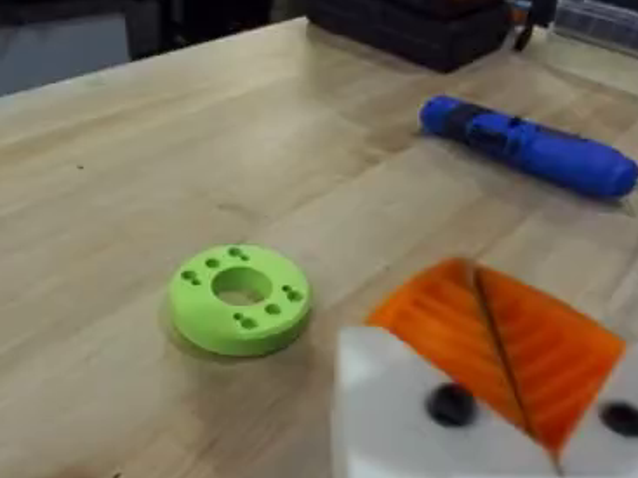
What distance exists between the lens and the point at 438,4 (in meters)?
0.75

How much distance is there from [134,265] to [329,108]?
1.032 ft

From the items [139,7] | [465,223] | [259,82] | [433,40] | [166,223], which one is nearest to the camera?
[166,223]

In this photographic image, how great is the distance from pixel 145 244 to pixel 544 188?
14.20 inches

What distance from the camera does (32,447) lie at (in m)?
0.32

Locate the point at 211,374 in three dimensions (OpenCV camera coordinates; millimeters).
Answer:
(-63, 79, 367)

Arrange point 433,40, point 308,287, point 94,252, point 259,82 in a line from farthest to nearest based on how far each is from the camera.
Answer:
point 433,40
point 259,82
point 94,252
point 308,287

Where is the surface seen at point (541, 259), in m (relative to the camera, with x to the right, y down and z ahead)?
(0.174, 0.016, 0.496)

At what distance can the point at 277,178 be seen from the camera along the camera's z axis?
21.68 inches

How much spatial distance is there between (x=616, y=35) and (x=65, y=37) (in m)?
1.25

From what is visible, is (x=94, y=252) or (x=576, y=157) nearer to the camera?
(x=94, y=252)

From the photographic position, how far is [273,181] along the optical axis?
0.55m

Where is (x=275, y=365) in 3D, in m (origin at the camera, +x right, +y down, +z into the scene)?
(-0.026, 0.076, 0.377)

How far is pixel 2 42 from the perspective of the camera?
4.761 feet

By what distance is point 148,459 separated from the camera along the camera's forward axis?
1.041 feet

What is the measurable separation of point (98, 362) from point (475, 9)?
64.0 cm

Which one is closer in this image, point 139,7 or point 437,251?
point 437,251

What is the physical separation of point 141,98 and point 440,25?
0.36 metres

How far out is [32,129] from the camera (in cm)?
57.0

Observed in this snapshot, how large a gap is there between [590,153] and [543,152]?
39mm

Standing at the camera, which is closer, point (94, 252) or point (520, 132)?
point (94, 252)

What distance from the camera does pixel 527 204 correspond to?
562 millimetres

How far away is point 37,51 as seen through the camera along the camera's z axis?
4.954 feet
